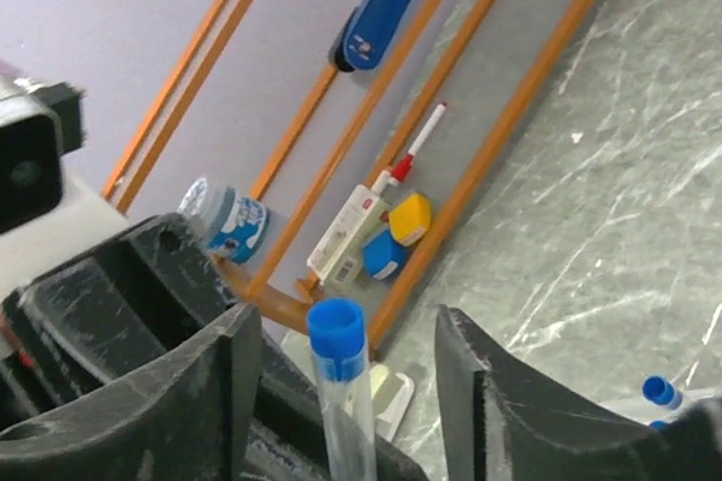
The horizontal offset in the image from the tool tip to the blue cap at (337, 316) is 2 millimetres left.
